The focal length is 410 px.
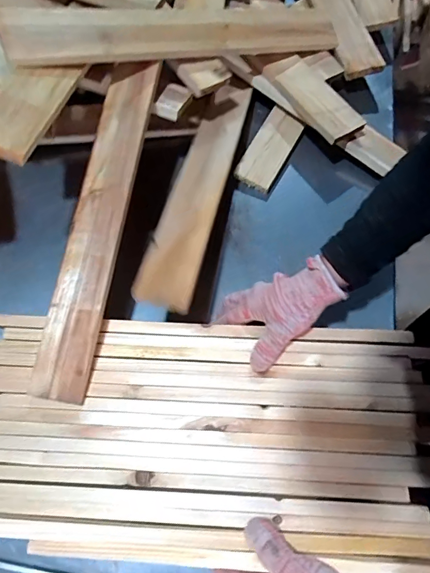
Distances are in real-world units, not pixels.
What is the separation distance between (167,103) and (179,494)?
474 millimetres

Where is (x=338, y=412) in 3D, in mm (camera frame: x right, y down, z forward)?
(136, 138, 448)

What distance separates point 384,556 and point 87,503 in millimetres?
297

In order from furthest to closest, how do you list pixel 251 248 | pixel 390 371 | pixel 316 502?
pixel 251 248, pixel 390 371, pixel 316 502

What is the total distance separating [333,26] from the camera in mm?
641

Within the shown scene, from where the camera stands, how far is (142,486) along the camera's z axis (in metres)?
0.423

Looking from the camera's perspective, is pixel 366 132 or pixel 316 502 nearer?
pixel 316 502

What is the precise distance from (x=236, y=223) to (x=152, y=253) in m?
0.171

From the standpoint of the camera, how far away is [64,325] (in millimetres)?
464

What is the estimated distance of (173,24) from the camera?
541 millimetres

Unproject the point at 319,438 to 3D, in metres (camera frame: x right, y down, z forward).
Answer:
(0.113, 0.163, 0.438)

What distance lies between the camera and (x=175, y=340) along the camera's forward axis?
0.482 m

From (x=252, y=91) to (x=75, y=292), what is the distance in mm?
427

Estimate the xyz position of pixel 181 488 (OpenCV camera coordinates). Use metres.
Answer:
(-0.034, 0.210, 0.423)

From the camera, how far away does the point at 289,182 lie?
62.0 centimetres

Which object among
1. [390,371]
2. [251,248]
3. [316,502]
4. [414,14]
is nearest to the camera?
[316,502]

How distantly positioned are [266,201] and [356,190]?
135 mm

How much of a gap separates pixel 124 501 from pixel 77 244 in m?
0.287

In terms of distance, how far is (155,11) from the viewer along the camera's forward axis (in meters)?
0.532

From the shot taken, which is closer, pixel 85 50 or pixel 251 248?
pixel 85 50

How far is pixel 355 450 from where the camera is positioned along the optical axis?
1.421 ft

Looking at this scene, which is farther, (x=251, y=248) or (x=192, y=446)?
(x=251, y=248)

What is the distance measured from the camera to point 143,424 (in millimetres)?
447
